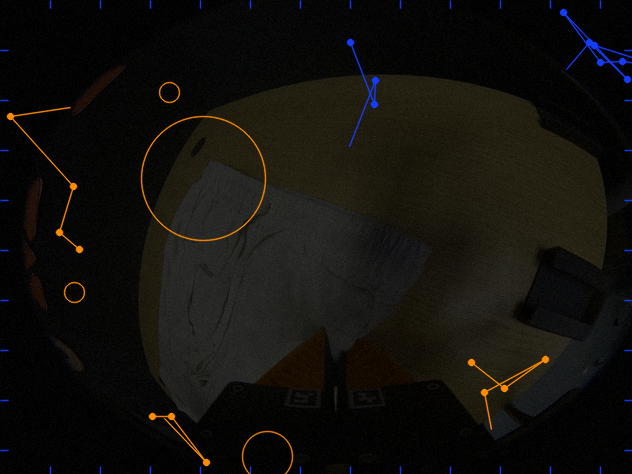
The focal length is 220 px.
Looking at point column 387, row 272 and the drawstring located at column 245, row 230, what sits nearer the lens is point column 387, row 272.
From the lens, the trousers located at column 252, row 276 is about 7.6 inches away.
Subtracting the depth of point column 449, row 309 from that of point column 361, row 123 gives 2.7 inches.
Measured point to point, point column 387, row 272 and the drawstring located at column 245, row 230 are 5.7 inches apart.
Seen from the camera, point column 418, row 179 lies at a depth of 5.5 inches.
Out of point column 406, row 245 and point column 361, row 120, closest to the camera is point column 406, row 245.
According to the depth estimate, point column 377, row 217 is 5.9 inches from the camera.
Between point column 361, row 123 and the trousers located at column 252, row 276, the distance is 7.9 inches.
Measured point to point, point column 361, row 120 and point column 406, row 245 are 5.9 inches apart.
